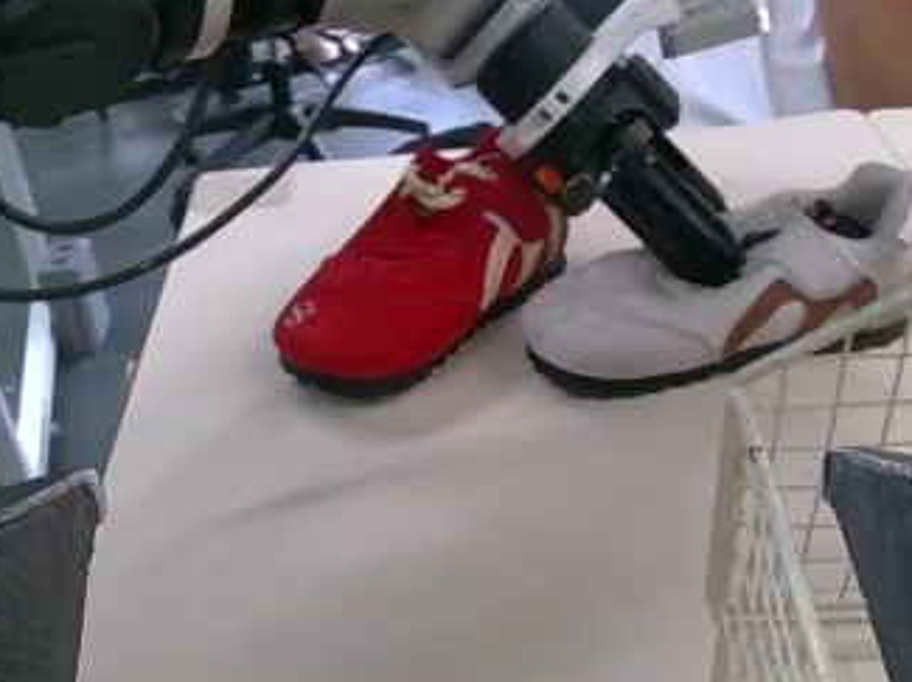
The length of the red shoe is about 133 millimetres.
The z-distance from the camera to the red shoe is 458 millimetres.
